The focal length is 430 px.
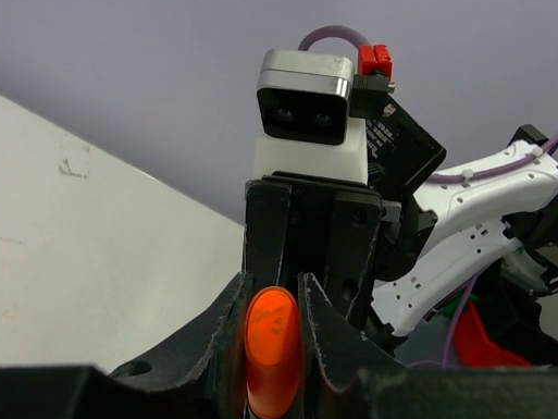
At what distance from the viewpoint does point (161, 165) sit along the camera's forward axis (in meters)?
0.828

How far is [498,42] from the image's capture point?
651 millimetres

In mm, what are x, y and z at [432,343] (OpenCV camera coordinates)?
(317, 277, 859)

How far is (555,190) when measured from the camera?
0.412m

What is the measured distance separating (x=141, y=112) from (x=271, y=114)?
63.5 cm

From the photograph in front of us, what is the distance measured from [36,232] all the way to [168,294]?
18.5 cm

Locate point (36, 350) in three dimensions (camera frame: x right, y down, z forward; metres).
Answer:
(-0.253, 0.147, 0.455)

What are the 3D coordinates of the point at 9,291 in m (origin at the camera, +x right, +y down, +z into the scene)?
(-0.299, 0.091, 0.486)

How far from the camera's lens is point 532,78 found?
67.4cm

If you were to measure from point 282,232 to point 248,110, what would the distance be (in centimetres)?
58.8

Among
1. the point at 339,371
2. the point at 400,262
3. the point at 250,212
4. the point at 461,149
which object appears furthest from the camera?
the point at 461,149

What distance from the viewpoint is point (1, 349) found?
0.439m

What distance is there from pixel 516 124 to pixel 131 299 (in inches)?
26.88

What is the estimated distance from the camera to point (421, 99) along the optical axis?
28.00 inches

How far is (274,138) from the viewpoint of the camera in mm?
218

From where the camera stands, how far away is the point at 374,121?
0.880 feet

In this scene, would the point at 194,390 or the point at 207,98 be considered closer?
the point at 194,390

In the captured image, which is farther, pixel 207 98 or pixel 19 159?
pixel 207 98

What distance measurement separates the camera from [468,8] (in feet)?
2.067

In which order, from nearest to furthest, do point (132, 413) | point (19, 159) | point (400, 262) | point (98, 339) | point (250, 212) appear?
point (132, 413) → point (250, 212) → point (400, 262) → point (98, 339) → point (19, 159)

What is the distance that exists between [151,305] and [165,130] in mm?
349

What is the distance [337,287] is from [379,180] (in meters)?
0.108

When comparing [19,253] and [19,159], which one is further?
[19,159]
